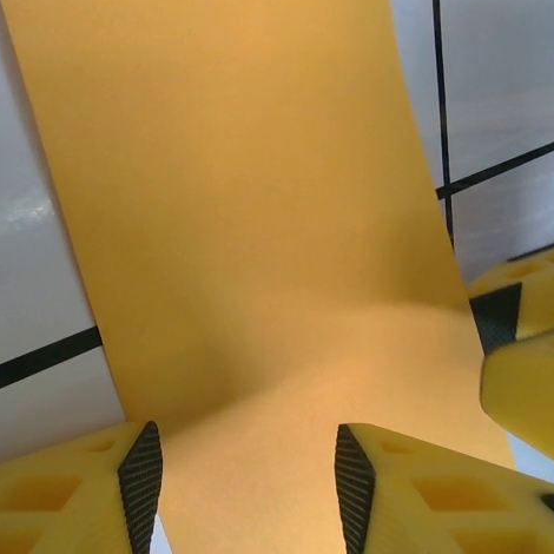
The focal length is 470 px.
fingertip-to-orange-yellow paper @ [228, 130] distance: 6.4 centimetres
